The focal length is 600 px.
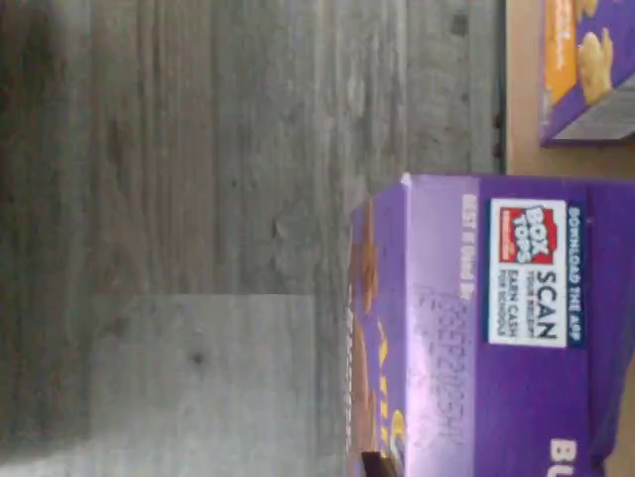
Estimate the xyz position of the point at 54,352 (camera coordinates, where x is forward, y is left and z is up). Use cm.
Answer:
(49.8, 22.5, -8.5)

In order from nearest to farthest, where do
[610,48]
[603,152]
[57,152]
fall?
[610,48] < [603,152] < [57,152]

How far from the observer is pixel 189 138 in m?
0.489

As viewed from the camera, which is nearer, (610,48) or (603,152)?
(610,48)

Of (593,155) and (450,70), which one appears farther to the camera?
(450,70)

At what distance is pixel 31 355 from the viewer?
0.500 meters

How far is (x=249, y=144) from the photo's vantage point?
1.588ft

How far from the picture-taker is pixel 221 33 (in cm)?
48.8

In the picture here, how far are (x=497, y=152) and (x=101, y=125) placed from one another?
32.1 centimetres

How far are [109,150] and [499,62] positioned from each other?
12.63 inches

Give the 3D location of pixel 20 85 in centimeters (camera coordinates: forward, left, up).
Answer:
(50.5, 25.6, 13.7)

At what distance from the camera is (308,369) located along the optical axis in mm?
476

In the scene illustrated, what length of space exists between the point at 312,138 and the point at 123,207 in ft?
0.542

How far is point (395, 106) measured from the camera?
47.3cm

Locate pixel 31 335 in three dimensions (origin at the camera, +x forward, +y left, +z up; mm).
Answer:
(500, 245, -71)

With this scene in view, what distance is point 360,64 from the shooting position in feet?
1.563

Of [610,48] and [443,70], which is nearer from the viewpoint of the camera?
[610,48]

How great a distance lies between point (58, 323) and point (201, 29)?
0.268 m

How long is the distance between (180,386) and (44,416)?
119 millimetres

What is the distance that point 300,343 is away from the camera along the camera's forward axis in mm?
477

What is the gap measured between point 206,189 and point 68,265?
0.433 ft

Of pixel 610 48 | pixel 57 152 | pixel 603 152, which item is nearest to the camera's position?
pixel 610 48

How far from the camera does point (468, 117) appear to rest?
46.7 cm
